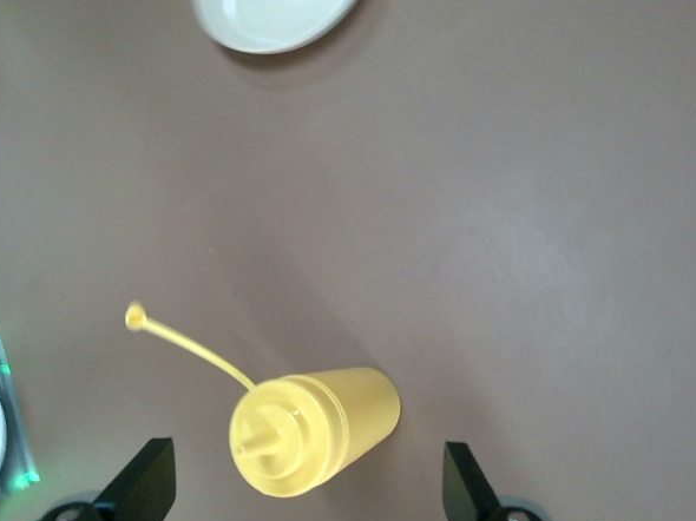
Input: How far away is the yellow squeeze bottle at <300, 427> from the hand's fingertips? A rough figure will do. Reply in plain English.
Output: Measured at the fingertips, my distance to the yellow squeeze bottle at <300, 427> is 72mm.
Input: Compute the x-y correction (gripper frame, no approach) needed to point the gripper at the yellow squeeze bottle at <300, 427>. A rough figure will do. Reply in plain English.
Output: In the gripper's frame, pointing the fingers straight at the yellow squeeze bottle at <300, 427> calls for a shift of 11mm to the left and 21mm down.
